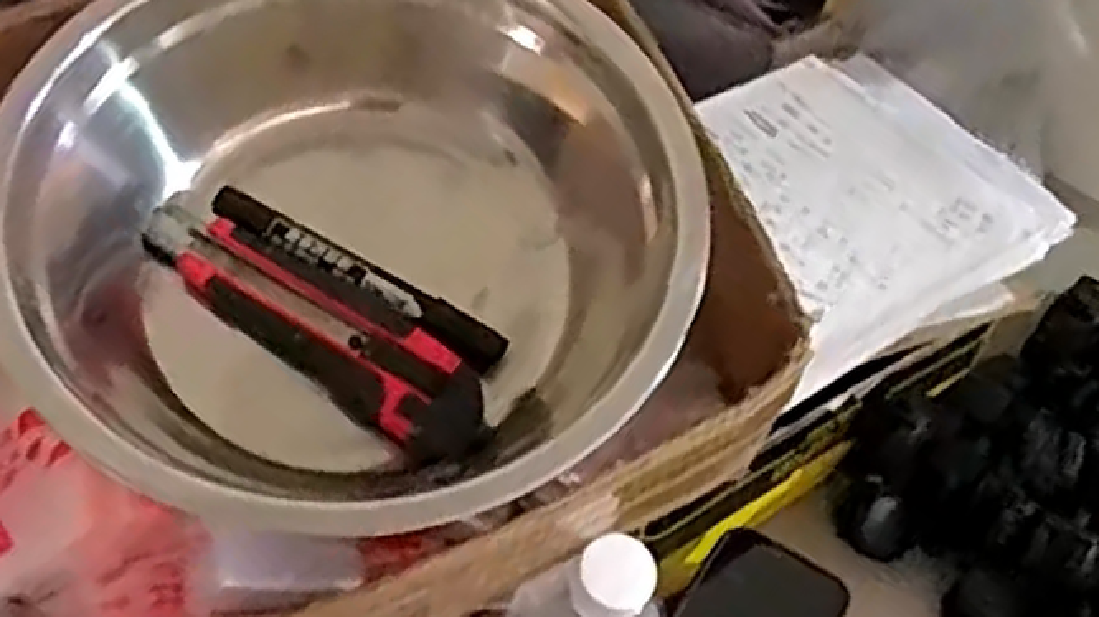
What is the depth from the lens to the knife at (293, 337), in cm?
44.8
